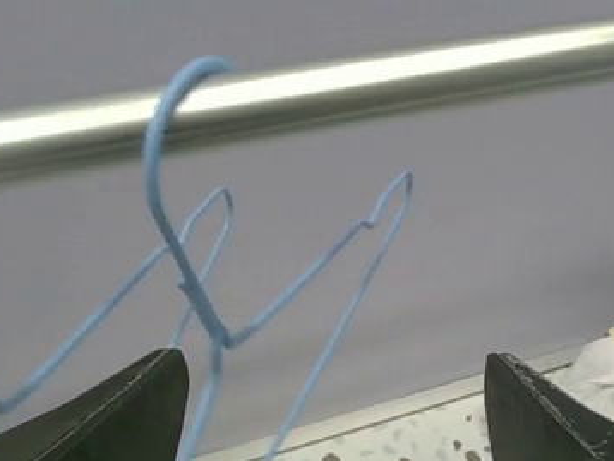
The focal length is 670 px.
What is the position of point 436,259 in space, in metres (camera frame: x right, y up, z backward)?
(0.125, -0.028, -0.634)

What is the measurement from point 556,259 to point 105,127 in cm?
61.1

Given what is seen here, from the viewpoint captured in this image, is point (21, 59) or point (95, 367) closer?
point (21, 59)

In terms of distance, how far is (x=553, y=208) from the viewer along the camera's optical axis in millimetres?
633

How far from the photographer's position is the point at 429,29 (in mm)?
468

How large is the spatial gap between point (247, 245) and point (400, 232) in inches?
5.44

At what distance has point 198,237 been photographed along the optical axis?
53.9 cm

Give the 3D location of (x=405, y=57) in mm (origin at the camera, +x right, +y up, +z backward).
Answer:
(27, 47, -182)

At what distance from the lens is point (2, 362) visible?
571mm

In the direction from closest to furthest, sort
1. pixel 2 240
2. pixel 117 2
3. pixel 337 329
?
1. pixel 117 2
2. pixel 2 240
3. pixel 337 329

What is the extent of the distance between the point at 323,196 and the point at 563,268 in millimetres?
313

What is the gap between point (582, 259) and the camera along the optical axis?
0.700 metres

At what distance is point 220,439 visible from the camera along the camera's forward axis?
723mm

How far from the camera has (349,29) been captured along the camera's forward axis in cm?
45.3

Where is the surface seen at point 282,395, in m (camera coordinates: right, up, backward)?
(-0.025, -0.173, -0.705)

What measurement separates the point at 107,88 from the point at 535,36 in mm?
316

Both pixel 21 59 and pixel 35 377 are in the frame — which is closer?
pixel 21 59

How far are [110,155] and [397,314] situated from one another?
1.746ft

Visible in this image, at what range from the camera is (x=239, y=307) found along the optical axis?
1.980 feet

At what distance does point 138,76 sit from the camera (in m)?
0.439

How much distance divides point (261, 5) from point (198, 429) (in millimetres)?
423

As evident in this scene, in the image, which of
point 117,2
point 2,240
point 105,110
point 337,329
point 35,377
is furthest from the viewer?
point 337,329
